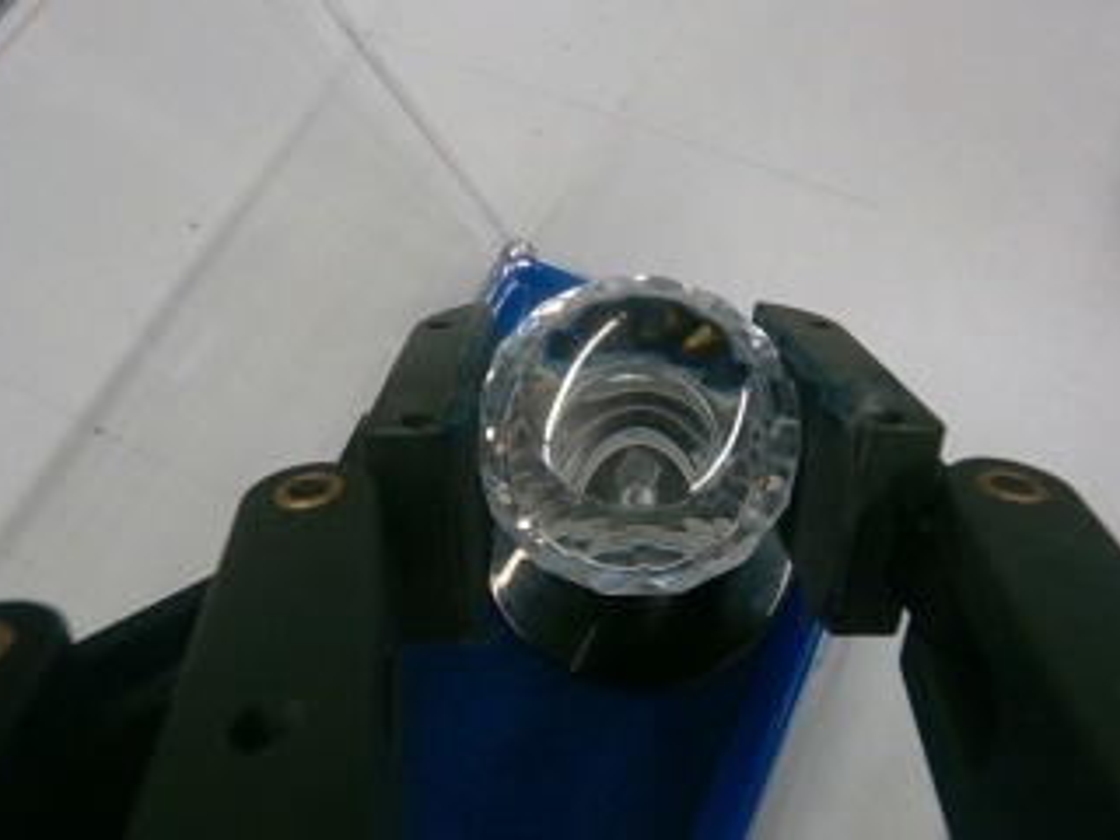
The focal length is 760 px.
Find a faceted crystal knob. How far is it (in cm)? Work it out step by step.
Location: (638, 393)
Edge pixels: (640, 281), (640, 593)
Span in pixels = 593 − 281 = 312 px
Actual span ≈ 3.8 cm
Depth = focal length × actual span / span in pixels = 760 × 3.8 / 312 = 9.3 cm
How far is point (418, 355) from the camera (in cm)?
9.7
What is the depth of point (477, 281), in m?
0.172
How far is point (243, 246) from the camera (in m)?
0.179
